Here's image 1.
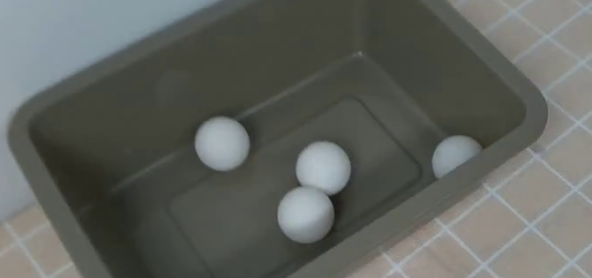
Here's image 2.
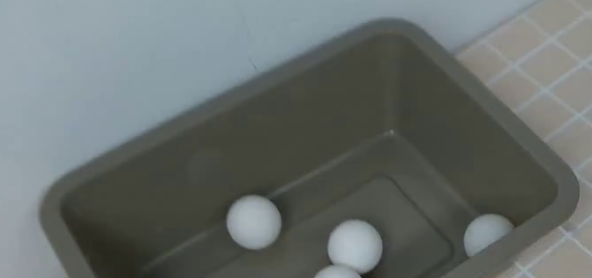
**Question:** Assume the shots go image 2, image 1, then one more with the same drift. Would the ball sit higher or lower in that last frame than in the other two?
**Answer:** higher

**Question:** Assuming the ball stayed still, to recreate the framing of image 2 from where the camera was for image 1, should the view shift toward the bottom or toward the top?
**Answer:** toward the top

